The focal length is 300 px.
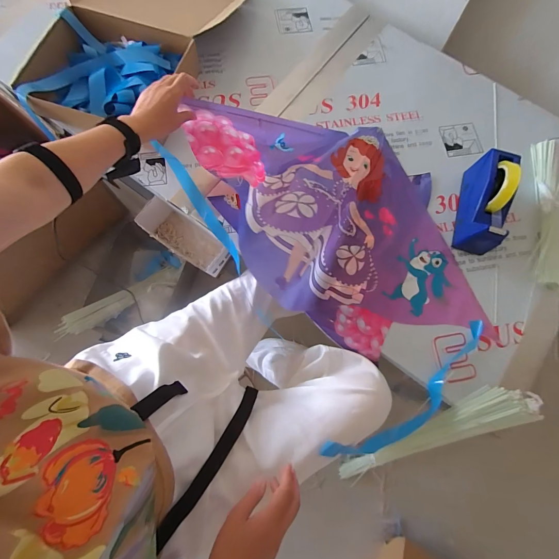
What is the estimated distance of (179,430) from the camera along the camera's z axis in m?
0.434

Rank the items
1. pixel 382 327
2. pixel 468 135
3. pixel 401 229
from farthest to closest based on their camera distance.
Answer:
pixel 468 135 → pixel 401 229 → pixel 382 327

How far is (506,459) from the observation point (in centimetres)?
96.9

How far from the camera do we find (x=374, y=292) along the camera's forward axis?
64.0 cm

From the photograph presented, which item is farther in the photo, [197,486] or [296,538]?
[296,538]

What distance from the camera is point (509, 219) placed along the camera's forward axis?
704 millimetres

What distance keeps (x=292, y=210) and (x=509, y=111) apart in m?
0.668

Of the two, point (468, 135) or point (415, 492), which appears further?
point (415, 492)

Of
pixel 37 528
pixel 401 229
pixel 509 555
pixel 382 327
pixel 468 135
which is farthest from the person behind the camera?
pixel 509 555

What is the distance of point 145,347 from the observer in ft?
1.699

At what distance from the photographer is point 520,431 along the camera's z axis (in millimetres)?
1002

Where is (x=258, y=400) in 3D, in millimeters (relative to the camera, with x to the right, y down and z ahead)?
(-42, 238, 587)

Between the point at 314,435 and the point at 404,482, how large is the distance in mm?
775

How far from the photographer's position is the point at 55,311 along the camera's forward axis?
106.9 cm

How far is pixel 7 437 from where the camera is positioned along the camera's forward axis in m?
0.227

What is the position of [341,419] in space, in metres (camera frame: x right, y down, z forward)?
(0.108, 0.244, 0.521)

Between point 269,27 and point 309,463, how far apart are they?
41.96 inches

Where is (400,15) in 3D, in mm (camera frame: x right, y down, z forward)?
(409, -891, 1006)

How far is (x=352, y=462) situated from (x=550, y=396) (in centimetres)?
74.7

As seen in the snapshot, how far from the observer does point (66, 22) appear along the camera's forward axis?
731 mm

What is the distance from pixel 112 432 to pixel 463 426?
0.617 m

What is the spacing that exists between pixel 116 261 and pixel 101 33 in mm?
663
